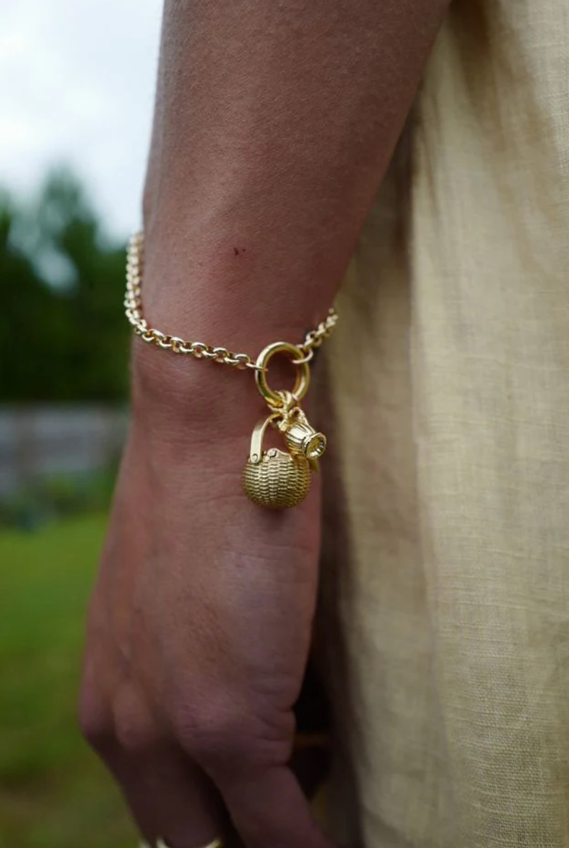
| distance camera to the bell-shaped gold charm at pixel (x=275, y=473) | 0.342m |
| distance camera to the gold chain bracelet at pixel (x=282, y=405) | 0.357m |
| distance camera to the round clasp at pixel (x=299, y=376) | 0.365m |
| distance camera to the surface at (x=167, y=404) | 0.360m |
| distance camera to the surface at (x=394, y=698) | 0.364m |
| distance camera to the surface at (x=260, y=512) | 0.352m |
